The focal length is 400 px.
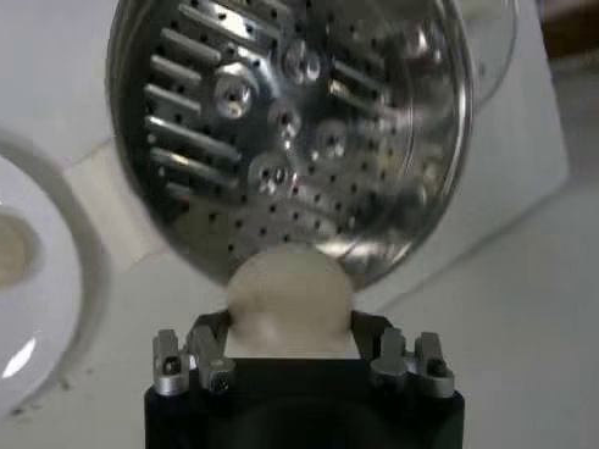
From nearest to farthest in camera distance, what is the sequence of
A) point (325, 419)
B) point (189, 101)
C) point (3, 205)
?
point (325, 419) < point (189, 101) < point (3, 205)

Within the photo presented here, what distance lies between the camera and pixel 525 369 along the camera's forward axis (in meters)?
0.455

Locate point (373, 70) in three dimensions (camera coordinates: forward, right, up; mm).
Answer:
(380, 69, 145)

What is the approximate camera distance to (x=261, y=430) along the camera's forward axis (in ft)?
0.405

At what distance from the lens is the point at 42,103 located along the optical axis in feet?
1.314

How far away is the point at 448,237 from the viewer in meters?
0.643

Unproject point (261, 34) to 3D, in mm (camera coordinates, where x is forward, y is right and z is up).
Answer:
(335, -32, 160)

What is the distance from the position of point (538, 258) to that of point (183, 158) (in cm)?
57.1

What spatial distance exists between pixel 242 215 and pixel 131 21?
17.1 cm

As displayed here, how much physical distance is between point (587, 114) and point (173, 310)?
3.952 ft

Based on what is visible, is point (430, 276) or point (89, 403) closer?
point (89, 403)

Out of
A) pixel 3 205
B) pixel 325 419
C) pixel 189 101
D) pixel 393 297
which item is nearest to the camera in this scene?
pixel 325 419

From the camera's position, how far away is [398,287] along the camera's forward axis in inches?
24.33

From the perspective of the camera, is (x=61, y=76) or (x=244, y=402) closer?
(x=244, y=402)

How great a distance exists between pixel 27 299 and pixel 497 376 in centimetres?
52.3

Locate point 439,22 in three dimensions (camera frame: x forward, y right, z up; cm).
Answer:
(32.9, 11.2, 16.3)

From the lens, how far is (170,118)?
0.322m

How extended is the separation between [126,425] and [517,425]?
44.0 cm

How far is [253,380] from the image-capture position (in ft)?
0.495

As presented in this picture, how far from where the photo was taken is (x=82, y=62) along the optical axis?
0.411 metres

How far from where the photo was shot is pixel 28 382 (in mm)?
425

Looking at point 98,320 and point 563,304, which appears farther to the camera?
point 563,304

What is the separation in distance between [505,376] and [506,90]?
433mm
